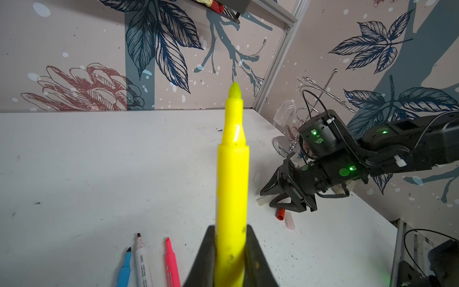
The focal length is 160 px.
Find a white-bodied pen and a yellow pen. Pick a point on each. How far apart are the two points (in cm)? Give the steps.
White-bodied pen: pixel (144, 275), depth: about 21.9 cm
Yellow pen: pixel (233, 148), depth: about 6.5 cm
Gap across the image: about 20.5 cm
Depth gap = 21.9 - 6.5 = 15.4 cm
Distance = sqrt(gap across the image^2 + depth gap^2) = sqrt(20.5^2 + 15.4^2) = 25.6 cm
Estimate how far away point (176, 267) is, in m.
0.241
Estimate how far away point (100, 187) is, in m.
0.303
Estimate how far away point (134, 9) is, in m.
0.426
